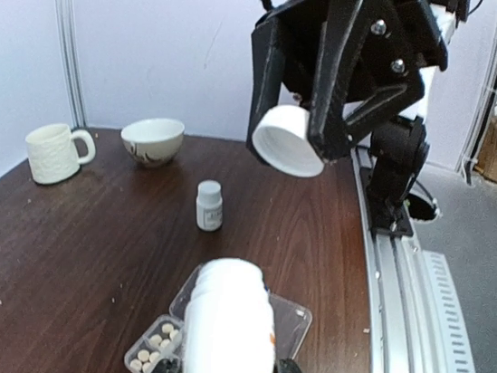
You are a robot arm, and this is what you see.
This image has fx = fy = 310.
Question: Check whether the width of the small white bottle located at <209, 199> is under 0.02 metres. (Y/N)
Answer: N.

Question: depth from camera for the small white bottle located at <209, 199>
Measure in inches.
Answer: About 14.9 inches.

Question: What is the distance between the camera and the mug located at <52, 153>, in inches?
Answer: About 18.7 inches.

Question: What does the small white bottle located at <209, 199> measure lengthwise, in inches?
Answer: About 2.6 inches.

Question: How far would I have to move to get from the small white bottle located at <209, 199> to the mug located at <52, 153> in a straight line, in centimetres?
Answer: About 31.4 centimetres.

